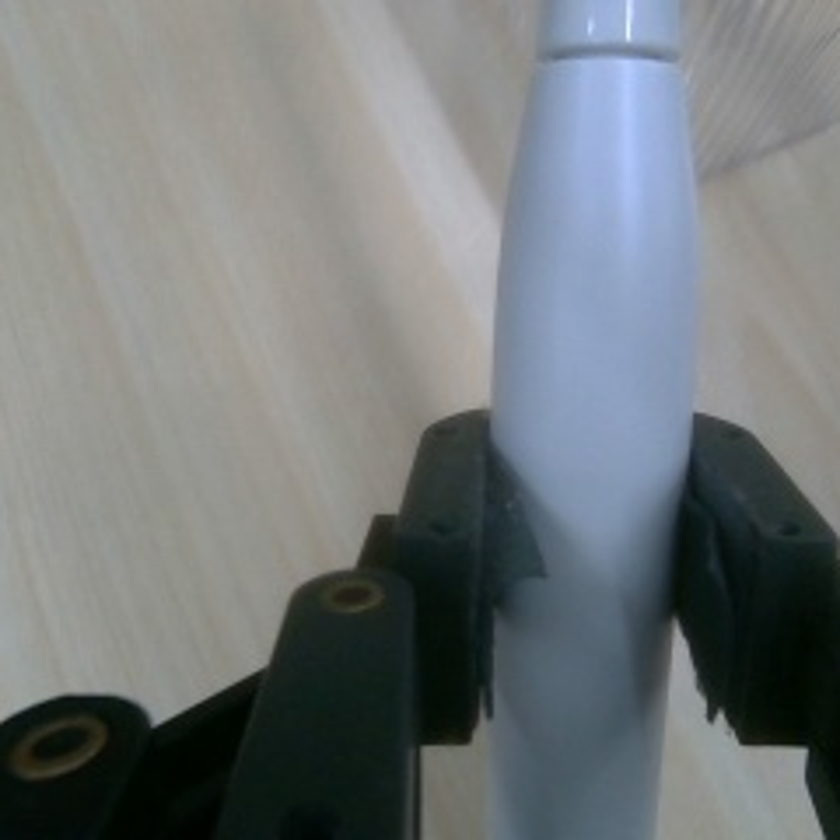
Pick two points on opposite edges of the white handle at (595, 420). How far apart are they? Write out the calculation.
Actual size ≈ 2.4 cm
Edges: (491, 416), (691, 424)
Size in the image = √((691 − 491)² + (424 − 416)²) = 200 px
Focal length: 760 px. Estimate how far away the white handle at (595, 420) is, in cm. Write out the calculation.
Depth = focal length × actual size ÷ size in the image = 760 × 2.4 ÷ 200 = 9.1 cm
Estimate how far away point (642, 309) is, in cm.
8.6
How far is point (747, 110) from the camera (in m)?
0.17
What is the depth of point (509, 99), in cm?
20.6
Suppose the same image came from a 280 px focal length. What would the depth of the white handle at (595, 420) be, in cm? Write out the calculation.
Depth = focal length × actual size ÷ size in the image = 280 × 2.4 ÷ 200 = 3.4 cm
